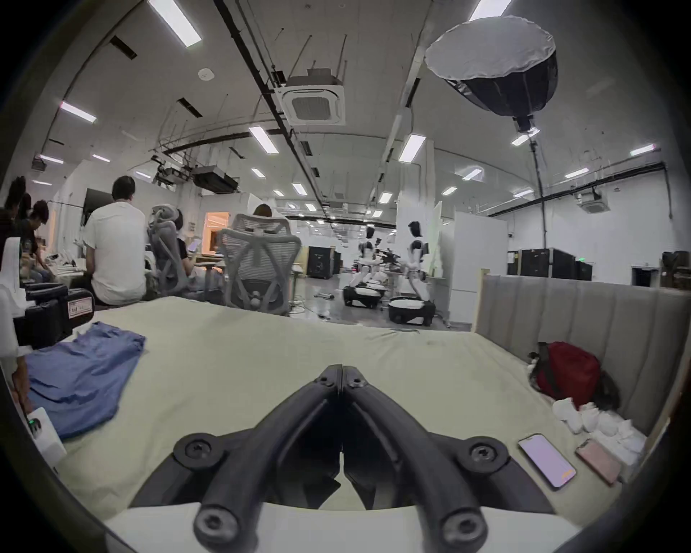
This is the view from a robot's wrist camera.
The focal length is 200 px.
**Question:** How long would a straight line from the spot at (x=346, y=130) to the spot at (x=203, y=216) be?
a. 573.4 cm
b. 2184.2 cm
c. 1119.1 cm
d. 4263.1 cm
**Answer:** a. 573.4 cm

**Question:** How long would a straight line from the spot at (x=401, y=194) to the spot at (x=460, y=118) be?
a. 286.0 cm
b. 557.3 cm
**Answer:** a. 286.0 cm

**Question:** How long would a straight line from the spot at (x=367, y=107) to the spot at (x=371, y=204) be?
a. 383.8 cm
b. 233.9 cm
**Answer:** a. 383.8 cm

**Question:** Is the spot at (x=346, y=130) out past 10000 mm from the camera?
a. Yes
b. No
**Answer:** b. No

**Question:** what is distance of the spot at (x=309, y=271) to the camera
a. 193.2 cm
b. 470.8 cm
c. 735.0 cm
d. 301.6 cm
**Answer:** c. 735.0 cm

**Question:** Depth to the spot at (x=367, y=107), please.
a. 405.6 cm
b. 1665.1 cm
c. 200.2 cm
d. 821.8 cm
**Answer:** a. 405.6 cm

